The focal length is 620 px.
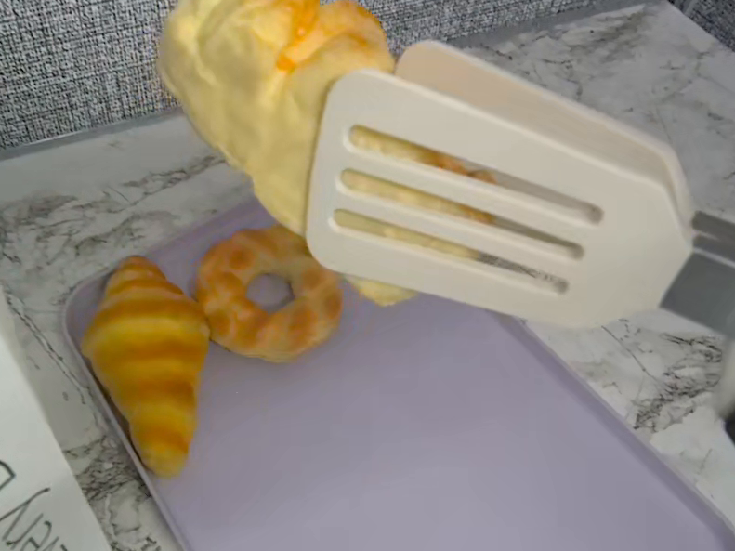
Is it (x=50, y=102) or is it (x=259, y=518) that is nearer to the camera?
(x=259, y=518)

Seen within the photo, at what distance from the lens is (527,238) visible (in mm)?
158

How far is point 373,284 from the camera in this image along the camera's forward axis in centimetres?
17.9

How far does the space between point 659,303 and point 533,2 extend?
658mm

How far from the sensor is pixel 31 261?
1.427ft

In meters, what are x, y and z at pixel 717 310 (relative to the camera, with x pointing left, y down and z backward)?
(-0.074, 0.008, -0.159)

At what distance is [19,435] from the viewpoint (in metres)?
0.165

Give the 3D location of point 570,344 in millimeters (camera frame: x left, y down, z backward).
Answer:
(-134, 46, -479)

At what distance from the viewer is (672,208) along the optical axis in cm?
15.3

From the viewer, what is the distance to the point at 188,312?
0.387 m

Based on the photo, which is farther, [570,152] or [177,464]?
[177,464]

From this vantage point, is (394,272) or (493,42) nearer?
(394,272)

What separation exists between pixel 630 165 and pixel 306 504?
279 millimetres

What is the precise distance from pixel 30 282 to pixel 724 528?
0.465m

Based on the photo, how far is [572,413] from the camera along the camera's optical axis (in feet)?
1.448

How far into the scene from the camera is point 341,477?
0.384m

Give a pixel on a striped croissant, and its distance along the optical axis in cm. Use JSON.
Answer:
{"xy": [148, 361], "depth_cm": 35.8}

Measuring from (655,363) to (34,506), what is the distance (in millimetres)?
420
